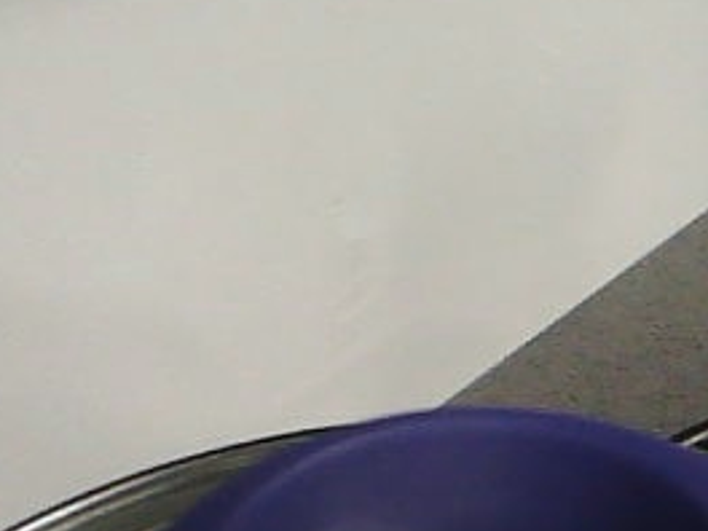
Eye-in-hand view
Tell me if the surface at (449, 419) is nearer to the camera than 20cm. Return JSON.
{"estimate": true}
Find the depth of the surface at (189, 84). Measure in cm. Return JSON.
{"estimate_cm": 41.7}
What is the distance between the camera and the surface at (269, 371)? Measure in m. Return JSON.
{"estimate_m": 0.484}
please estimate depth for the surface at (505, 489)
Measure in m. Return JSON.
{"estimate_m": 0.111}
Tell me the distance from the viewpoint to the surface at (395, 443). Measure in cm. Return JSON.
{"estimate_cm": 11.3}
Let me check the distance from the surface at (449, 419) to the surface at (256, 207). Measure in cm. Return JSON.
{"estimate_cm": 34.4}
